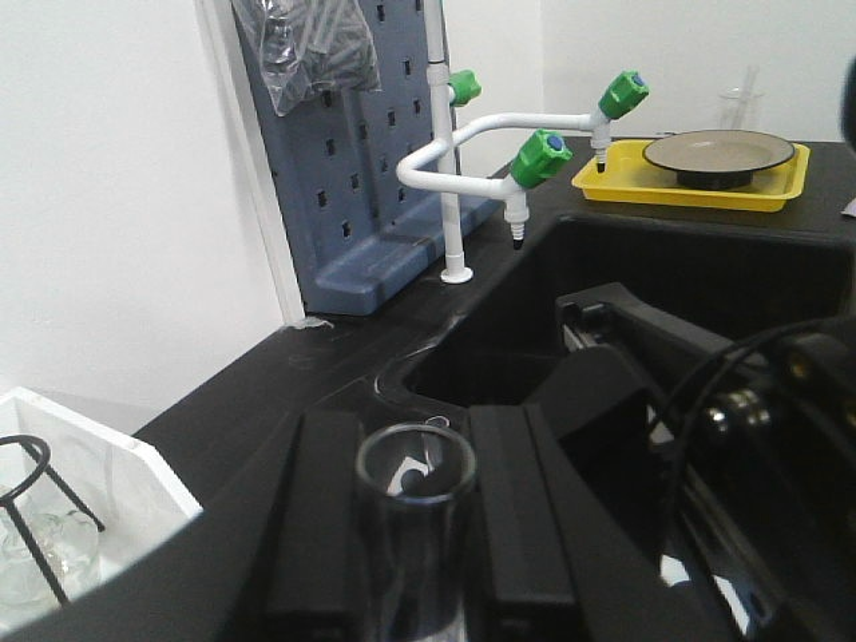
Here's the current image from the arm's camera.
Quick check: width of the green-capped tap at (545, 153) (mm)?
41 mm.
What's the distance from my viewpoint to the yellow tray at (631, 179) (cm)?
112.0 cm.
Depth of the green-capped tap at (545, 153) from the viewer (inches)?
24.0 in.
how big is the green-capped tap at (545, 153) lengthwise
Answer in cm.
5.9 cm.
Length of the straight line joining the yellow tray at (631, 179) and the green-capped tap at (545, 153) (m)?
0.571 m.
